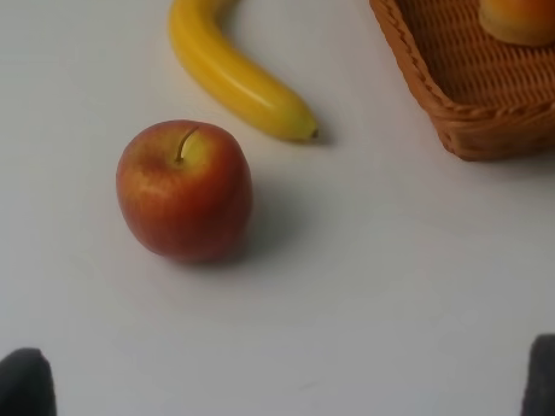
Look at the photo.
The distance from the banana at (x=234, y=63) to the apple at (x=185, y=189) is 0.15 m.
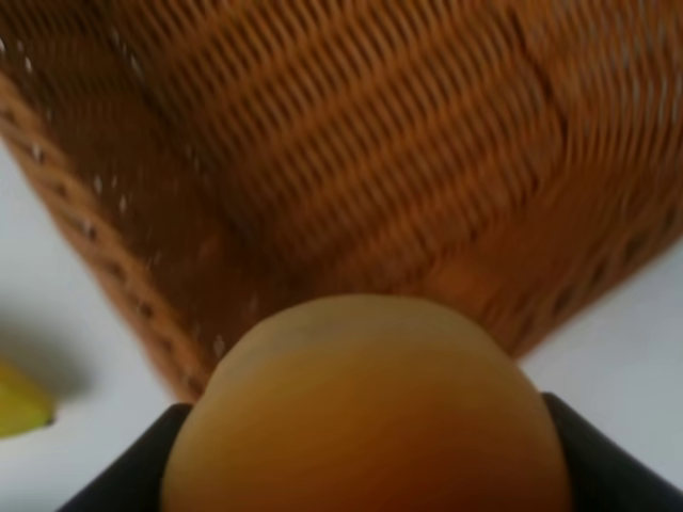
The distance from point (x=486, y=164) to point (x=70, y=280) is 0.17 m.
